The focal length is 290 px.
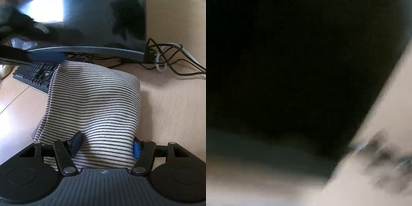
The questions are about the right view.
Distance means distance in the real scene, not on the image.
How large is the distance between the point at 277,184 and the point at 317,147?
5.32 inches

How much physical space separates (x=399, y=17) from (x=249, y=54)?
11.4 cm

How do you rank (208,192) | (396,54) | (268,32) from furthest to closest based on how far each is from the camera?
(208,192) > (396,54) > (268,32)

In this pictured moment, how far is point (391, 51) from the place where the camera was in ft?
0.720

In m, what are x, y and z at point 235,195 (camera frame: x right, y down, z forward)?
(-0.081, 0.098, 0.299)

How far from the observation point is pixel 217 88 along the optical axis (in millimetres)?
191

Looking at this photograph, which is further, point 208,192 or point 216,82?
point 208,192

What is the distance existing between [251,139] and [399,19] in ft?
0.478

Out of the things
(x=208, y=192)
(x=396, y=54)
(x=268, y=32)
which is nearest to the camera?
(x=268, y=32)

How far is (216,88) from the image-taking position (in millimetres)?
191

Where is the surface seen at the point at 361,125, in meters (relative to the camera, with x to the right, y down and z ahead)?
(0.044, 0.018, 0.243)

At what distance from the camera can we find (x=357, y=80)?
0.732ft

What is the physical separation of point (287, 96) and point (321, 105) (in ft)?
0.094

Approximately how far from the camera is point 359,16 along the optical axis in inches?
7.88

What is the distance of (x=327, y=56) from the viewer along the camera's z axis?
0.207 m

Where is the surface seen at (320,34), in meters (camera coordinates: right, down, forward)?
(0.008, -0.048, 0.198)

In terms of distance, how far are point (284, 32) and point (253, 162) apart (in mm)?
103

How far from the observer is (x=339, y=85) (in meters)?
0.220

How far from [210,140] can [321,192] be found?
0.708 feet

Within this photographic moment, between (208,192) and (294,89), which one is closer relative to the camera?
(294,89)

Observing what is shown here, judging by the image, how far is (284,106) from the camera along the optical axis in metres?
0.214

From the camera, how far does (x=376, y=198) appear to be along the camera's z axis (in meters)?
0.431
